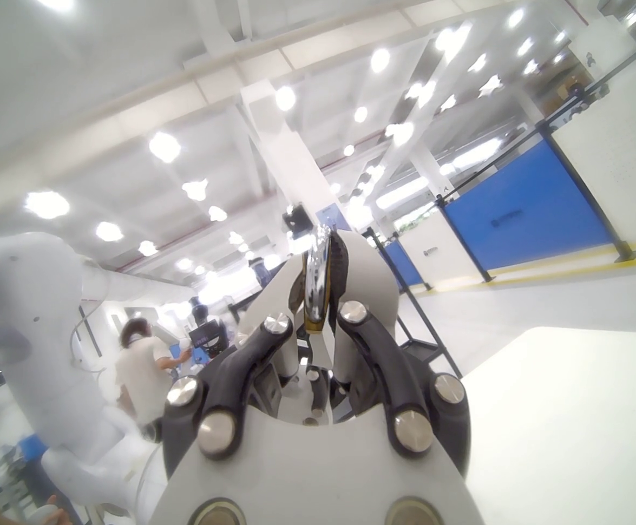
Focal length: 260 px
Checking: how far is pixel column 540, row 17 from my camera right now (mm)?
About 4128 mm from the camera.
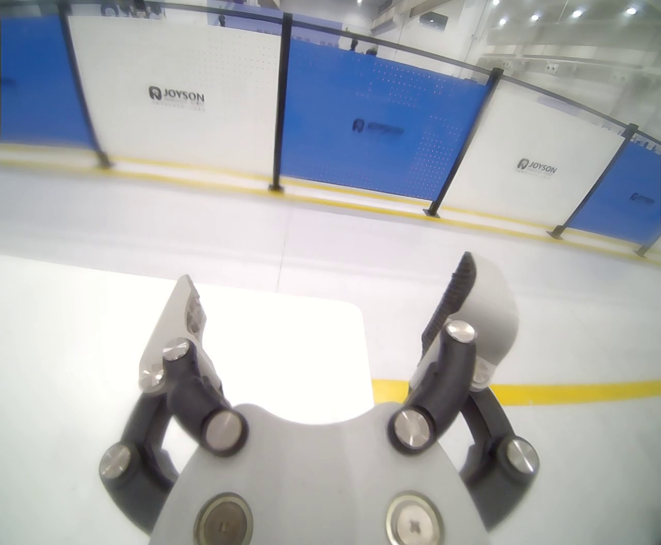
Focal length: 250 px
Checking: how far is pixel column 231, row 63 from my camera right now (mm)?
About 1570 mm from the camera.
